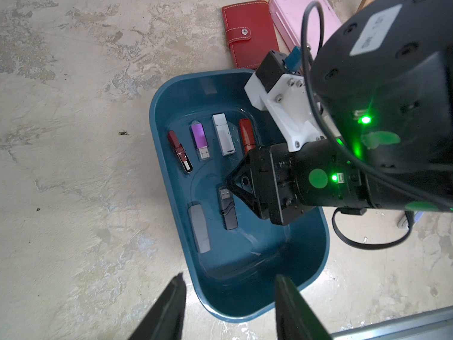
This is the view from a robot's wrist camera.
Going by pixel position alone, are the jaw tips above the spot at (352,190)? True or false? False.
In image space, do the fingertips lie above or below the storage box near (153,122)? The fingertips appear below the storage box near (153,122) in the camera image.
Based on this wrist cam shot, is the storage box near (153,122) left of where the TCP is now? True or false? true
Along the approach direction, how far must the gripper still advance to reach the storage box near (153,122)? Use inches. 6 inches ahead.
